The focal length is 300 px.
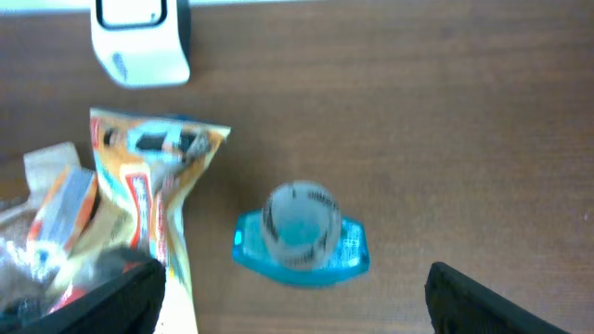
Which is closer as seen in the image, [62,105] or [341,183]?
[341,183]

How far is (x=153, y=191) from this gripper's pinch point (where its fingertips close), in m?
0.169

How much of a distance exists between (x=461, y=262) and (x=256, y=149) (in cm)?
22.4

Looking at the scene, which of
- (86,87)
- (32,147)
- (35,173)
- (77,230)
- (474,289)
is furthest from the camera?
(86,87)

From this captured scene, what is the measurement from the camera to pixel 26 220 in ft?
0.865

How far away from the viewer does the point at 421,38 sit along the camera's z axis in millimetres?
375

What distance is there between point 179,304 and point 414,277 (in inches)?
7.86

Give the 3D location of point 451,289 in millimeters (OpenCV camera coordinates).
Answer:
(42, 33, 80)

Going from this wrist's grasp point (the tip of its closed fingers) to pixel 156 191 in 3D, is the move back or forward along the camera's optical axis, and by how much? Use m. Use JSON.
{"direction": "forward", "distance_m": 0.130}

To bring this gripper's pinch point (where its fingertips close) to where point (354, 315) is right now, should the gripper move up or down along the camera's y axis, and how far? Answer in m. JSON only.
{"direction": "down", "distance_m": 0.094}

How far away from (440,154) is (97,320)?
12.56 inches

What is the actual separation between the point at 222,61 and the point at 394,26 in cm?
22.3

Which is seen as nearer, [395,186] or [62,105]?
[395,186]

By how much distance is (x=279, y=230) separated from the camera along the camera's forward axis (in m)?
0.113

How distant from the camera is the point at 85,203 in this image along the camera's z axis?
0.258 meters

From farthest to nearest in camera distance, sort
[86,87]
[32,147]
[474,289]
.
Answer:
[86,87] > [32,147] > [474,289]

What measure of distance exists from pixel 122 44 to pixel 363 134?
0.268 m

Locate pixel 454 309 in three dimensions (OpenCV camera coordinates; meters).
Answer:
(0.042, 0.038, 0.079)

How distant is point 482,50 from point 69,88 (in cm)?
50.4

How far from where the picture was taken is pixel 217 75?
360 mm

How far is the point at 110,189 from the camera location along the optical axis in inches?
10.48

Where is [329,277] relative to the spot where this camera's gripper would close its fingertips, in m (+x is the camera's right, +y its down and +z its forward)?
(0.018, 0.022, 0.058)

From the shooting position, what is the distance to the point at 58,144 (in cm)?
33.0

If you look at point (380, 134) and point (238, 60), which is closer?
point (380, 134)

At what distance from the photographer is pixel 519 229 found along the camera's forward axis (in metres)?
0.281

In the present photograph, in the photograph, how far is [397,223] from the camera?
0.287 meters

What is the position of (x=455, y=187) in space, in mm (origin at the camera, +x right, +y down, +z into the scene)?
(160, 21, 299)
